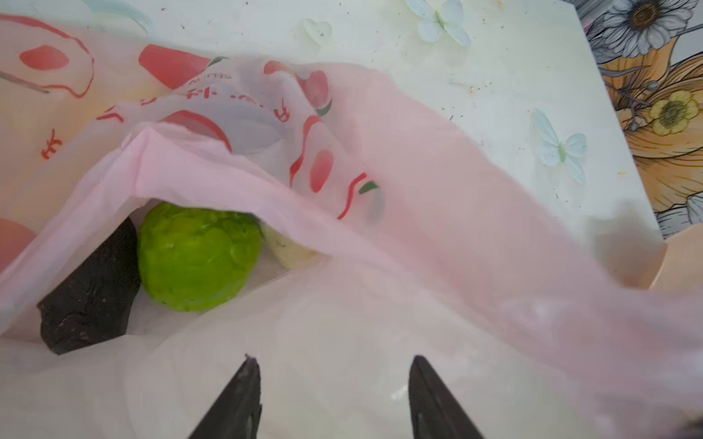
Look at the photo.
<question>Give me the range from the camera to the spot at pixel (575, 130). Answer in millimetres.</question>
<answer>Around 467 millimetres</answer>
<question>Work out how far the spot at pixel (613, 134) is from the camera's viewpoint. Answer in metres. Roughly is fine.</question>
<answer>Around 0.50 metres</answer>
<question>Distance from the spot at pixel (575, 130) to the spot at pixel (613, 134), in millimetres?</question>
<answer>Around 94 millimetres</answer>
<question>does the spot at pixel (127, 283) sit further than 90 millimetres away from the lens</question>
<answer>Yep</answer>
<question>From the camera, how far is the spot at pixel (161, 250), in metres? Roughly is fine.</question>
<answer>Around 0.17 metres</answer>
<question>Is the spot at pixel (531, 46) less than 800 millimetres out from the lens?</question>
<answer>Yep</answer>
